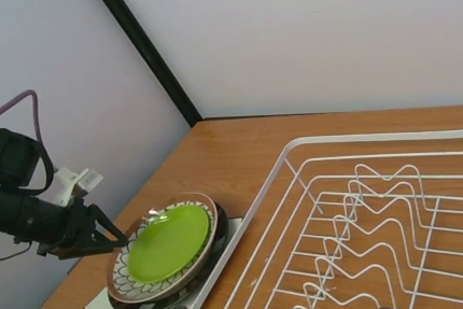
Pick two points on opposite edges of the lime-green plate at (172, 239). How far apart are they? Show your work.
Actual size ≈ 15.2 cm
Edge pixels: (134, 278), (203, 209)
Apparent size = sqrt((203 - 134)^2 + (278 - 209)^2) = 98 px
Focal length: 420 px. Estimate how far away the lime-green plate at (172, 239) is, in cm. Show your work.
Depth = focal length * actual size / apparent size = 420 * 15.2 / 98 = 65.1 cm
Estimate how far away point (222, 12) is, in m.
0.790
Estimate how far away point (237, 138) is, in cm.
90.7
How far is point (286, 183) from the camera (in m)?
0.718
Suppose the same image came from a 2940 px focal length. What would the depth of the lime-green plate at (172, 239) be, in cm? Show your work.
Depth = focal length * actual size / apparent size = 2940 * 15.2 / 98 = 456.0 cm
